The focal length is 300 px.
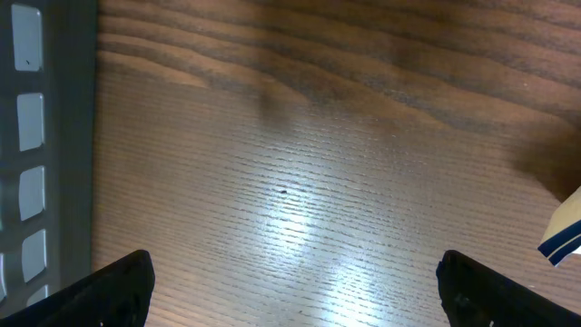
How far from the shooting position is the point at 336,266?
0.620ft

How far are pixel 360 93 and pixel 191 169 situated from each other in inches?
4.48

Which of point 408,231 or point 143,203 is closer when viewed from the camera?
point 408,231

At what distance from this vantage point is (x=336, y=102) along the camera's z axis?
166 millimetres

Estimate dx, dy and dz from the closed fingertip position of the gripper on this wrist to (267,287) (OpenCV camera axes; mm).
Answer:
(-16, 50, 105)

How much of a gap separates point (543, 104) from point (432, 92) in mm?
56

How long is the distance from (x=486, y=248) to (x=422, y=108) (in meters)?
0.092

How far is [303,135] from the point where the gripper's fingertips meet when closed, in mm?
93

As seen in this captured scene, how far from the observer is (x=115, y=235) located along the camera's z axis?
208 mm

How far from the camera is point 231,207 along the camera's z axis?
0.624 feet

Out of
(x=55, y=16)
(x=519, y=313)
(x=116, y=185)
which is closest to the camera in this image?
(x=519, y=313)

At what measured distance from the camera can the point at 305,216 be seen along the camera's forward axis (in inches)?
7.25

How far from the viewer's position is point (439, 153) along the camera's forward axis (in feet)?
0.537

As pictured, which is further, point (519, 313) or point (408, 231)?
point (408, 231)

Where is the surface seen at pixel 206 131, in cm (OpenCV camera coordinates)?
(-5.3, -2.0, 18.0)

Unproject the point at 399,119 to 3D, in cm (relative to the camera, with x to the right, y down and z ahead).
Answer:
(5.9, -2.5, 16.3)

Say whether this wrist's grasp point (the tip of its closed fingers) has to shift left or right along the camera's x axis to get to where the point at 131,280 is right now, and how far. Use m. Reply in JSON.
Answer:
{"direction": "left", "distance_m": 0.047}

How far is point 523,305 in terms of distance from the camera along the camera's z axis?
0.063 meters

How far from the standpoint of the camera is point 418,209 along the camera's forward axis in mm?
173

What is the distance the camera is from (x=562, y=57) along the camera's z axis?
14.5 centimetres

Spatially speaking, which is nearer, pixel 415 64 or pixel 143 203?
pixel 415 64

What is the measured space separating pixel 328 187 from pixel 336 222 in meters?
0.023

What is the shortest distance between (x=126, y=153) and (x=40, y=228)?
61mm

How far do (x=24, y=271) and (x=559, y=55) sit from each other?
0.944 ft

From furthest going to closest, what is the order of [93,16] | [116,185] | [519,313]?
[116,185] > [93,16] > [519,313]

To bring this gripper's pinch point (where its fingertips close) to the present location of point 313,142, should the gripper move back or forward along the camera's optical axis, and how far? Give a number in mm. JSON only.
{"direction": "forward", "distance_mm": 77}

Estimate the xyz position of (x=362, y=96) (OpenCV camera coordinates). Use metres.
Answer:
(0.039, -0.037, 0.163)
